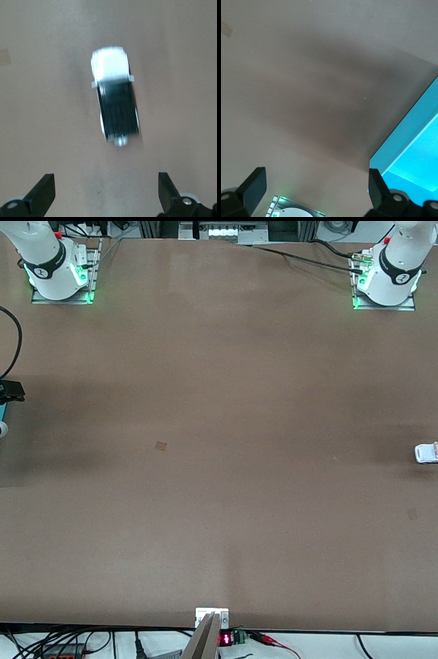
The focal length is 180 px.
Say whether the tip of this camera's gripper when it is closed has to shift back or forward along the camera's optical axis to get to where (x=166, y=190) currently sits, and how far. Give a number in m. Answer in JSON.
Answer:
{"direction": "back", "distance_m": 0.045}

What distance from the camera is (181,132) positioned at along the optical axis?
0.865 feet

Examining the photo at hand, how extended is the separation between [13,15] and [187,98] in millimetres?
289

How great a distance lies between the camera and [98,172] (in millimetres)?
269

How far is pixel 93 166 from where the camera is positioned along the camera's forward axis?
0.882 ft

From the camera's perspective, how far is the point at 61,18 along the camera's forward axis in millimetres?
264

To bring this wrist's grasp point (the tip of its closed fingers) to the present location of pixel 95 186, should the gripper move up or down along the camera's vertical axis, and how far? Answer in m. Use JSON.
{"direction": "down", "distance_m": 0.056}

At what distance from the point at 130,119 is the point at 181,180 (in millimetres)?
135

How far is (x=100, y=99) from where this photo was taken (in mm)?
228

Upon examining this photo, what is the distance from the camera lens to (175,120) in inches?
10.38

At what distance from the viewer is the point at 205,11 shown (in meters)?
0.258

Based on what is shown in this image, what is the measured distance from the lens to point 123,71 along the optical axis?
0.737 ft

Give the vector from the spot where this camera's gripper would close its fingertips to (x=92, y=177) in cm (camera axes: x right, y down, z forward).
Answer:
(-2.3, 4.2, 10.5)

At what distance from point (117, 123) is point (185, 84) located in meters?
0.124

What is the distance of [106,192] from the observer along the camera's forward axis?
0.269 meters

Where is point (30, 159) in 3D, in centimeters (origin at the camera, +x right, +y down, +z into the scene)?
(-11.9, 7.8, 27.1)

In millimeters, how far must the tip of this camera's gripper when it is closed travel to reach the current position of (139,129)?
117

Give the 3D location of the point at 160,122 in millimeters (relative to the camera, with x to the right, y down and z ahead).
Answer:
(80, 21, 264)

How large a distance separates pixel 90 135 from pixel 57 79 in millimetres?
97

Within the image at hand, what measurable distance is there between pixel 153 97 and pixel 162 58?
0.061 m

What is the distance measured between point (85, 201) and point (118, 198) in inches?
2.04

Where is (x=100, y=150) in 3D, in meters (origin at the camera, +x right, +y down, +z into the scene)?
(-0.011, 0.064, 0.268)
